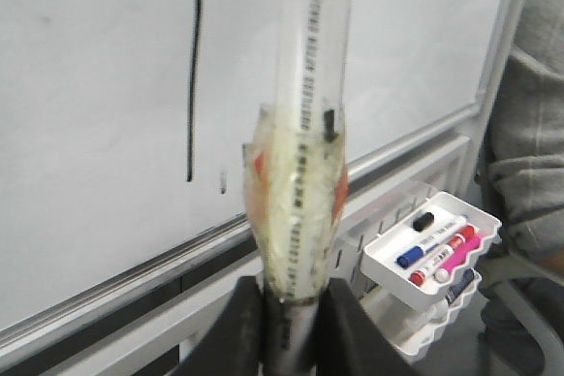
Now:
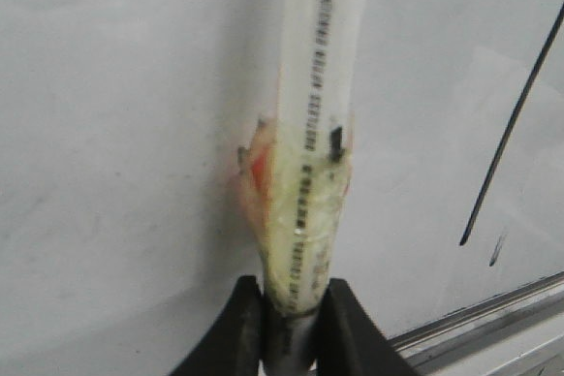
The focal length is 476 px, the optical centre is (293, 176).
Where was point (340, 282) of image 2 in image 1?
on the gripper
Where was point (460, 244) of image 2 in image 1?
[188, 180]
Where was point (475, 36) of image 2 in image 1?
[136, 39]
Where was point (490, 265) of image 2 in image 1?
[222, 193]
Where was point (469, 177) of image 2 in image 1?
[174, 132]
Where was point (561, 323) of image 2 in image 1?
hidden
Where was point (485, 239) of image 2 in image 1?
[209, 174]
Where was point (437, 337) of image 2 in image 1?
[195, 251]
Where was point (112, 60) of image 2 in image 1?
out of view
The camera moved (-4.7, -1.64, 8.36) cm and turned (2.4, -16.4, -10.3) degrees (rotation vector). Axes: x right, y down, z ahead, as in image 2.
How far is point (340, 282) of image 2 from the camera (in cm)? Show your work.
In image 1: it moves with the camera, so can't triangulate
Depth ≈ 11.0 cm
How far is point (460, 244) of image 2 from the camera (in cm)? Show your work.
In image 1: (188, 180)
Lens distortion: small
Without the rotation = (188, 180) rotated by (-2.4, 16.4, 10.3) degrees = (324, 193)
Parallax in x = 324 − 460 = -136 px
Pixels from centre = 324 − 293 = 31 px
Depth = (focal length × move right − pixels from centre × move ahead) / parallax = (476 × (-4.7) − 31 × 8.36) / (-136) = (-2237.2 − 259.16) / (-136) = -2496.36 / (-136) = 18.4 cm
